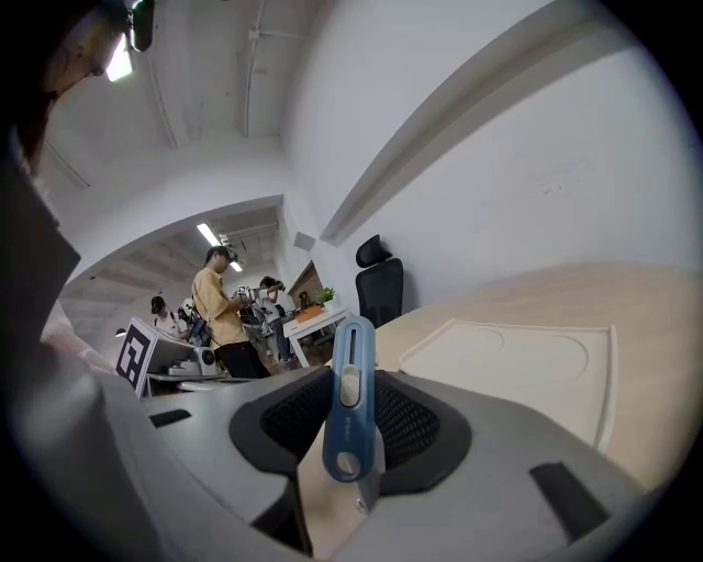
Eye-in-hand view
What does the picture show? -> A fisheye view of gripper jaws holding a blue tool near a pale tray on a table, with people and a black office chair in the background.
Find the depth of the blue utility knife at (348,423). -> 3.3 in or so.
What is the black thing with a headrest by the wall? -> An office chair
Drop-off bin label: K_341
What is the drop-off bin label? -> K_341
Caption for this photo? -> A gripper holds a blue utility knife above a wooden table in a white room.
